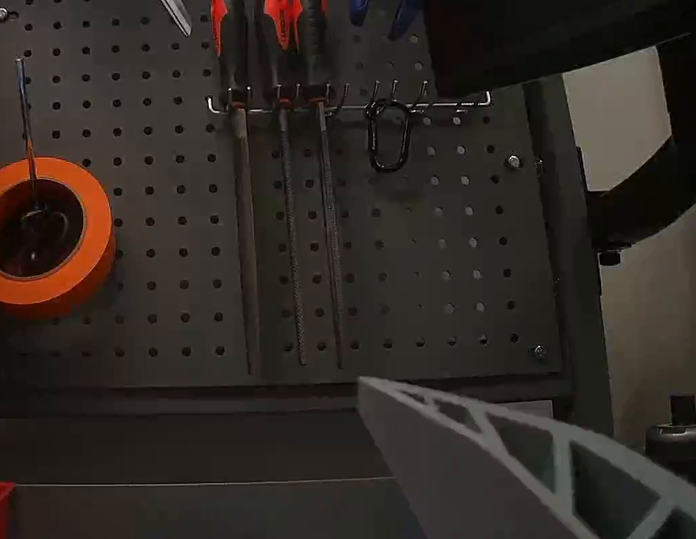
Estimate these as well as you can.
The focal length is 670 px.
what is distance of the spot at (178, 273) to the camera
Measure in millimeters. 501 mm
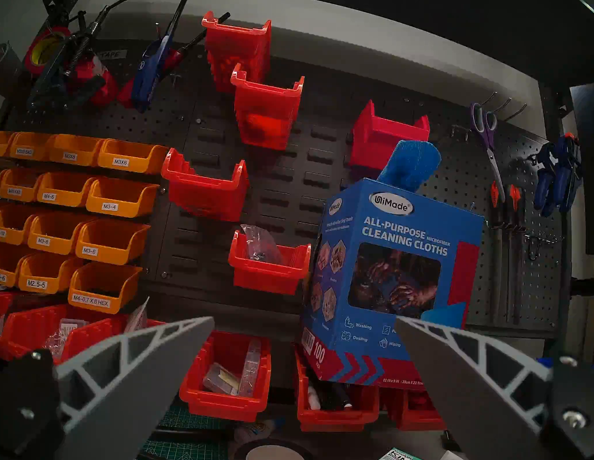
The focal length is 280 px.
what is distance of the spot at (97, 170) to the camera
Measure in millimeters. 470 mm
